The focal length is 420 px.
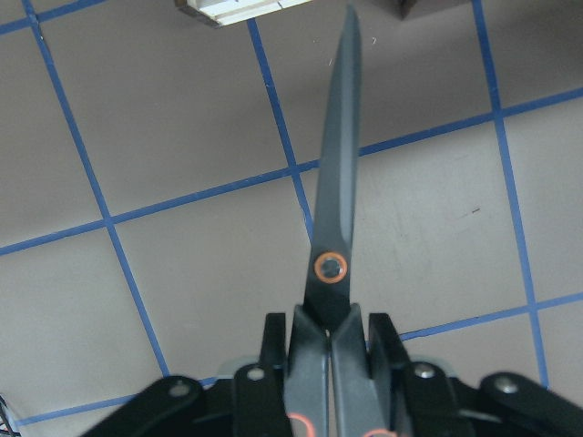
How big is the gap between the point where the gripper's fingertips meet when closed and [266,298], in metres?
0.37

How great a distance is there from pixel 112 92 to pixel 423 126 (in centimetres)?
36.1

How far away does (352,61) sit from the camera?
135 mm

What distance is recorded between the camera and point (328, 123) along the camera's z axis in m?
0.14

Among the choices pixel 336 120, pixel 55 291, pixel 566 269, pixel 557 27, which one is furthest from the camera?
pixel 55 291

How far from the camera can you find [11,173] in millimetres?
513

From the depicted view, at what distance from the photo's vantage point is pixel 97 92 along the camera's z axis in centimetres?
49.0

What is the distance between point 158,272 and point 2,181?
22.1cm

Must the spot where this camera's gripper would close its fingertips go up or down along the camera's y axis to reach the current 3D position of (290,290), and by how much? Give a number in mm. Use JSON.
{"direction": "down", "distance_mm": 33}

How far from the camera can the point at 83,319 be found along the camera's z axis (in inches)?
21.42

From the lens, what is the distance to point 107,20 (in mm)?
476

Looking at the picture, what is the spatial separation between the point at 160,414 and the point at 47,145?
505 mm

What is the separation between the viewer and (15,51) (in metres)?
0.49

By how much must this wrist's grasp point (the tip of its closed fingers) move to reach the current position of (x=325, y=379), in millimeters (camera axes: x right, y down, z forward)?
(-2, -4, -18)

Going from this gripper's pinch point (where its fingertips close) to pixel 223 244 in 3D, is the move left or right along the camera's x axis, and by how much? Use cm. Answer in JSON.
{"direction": "left", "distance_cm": 10.0}

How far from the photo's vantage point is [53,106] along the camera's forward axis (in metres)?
0.50

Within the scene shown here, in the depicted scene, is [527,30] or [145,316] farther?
[145,316]

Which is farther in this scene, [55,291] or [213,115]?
[55,291]

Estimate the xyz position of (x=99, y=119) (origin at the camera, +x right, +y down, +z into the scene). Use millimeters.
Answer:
(-230, -115, 496)

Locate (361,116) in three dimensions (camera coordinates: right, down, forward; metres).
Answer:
(0.075, -0.116, 0.482)

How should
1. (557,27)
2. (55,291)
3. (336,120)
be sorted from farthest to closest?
1. (55,291)
2. (557,27)
3. (336,120)

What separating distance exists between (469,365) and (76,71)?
0.59 m

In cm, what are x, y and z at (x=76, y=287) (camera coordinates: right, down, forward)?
(-27.8, 8.9, 53.7)

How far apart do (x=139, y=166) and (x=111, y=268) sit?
136 millimetres

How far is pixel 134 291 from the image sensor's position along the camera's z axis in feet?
1.75

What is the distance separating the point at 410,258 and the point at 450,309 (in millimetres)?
82
